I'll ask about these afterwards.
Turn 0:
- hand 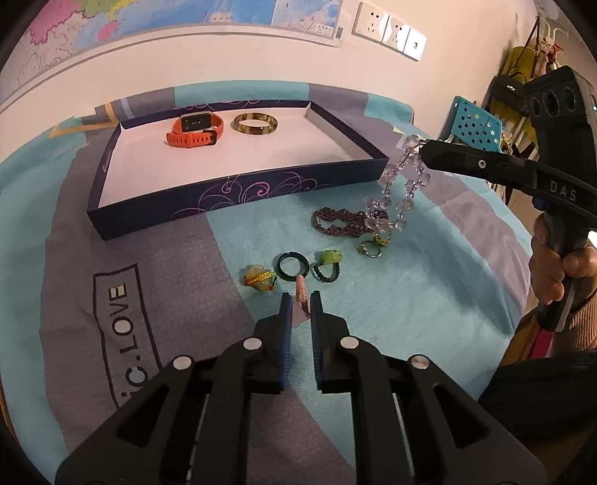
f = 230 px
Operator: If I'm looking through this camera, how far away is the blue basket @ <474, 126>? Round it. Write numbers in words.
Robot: Sixty-one centimetres
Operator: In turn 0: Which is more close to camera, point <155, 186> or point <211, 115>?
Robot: Point <155, 186>
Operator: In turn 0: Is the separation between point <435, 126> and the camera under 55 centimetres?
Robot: No
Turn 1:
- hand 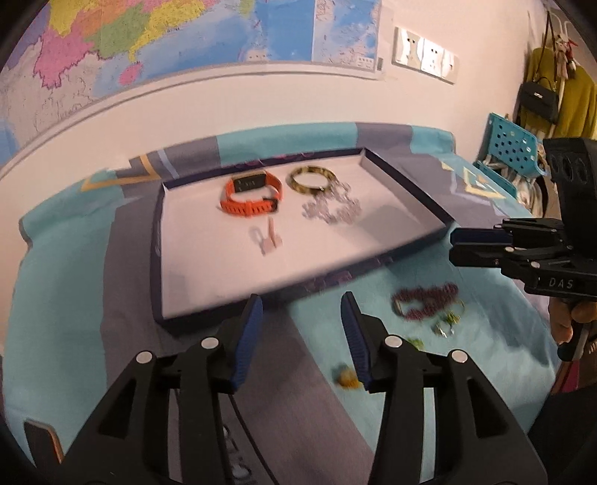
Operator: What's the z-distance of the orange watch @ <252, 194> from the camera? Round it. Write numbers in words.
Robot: Twenty-seven centimetres
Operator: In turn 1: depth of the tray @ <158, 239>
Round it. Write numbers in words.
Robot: Nineteen centimetres
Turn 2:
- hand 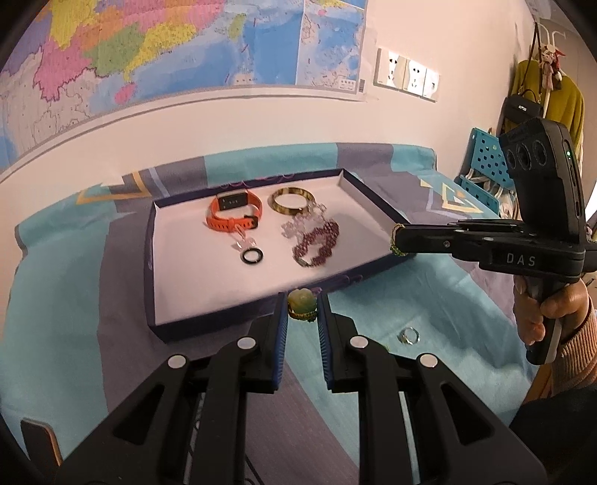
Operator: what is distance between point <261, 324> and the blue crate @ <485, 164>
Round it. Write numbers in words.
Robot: Ninety-eight centimetres
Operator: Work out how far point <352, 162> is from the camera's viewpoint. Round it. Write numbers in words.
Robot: Forty-six centimetres
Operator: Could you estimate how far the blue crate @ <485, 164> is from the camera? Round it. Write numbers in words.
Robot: Sixty-four centimetres
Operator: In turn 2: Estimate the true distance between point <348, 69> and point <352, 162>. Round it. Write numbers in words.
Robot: Twenty centimetres
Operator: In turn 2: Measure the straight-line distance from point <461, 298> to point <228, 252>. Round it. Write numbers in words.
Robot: Twenty-eight centimetres
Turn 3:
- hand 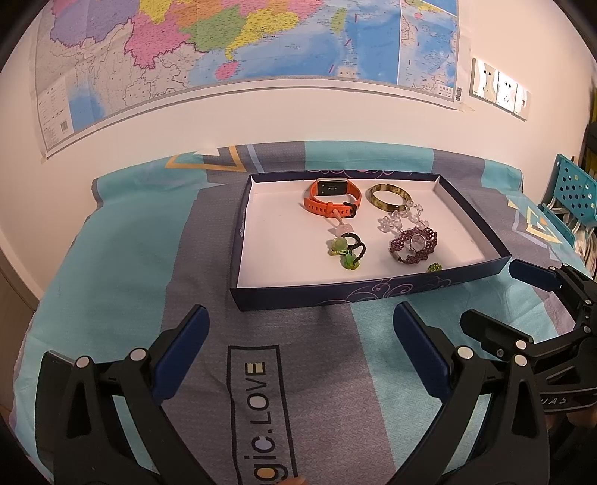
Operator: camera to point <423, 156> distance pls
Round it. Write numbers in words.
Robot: Thirty-seven centimetres
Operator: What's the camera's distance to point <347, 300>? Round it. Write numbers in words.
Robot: Eighteen centimetres
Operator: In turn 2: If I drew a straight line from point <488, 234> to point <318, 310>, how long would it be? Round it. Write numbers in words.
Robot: Twelve centimetres
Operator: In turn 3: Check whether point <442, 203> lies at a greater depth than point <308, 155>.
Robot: No
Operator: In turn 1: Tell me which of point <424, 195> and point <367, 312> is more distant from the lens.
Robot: Point <424, 195>
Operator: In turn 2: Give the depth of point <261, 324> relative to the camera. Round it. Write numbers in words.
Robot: Nine centimetres
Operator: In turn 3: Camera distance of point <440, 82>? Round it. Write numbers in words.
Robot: Twenty-nine centimetres
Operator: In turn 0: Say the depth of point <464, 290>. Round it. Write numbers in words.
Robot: Eighteen centimetres
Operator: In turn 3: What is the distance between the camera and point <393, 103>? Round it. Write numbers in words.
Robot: Thirty-two centimetres
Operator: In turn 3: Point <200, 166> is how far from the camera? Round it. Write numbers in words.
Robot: Thirty-five centimetres
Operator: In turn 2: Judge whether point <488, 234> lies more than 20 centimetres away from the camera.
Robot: No
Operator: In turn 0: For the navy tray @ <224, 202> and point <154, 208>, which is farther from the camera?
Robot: The navy tray @ <224, 202>
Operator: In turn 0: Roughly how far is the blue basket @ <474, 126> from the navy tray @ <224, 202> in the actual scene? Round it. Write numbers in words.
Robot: Ninety-three centimetres
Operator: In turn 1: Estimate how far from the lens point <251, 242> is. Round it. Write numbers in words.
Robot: Twenty-two centimetres
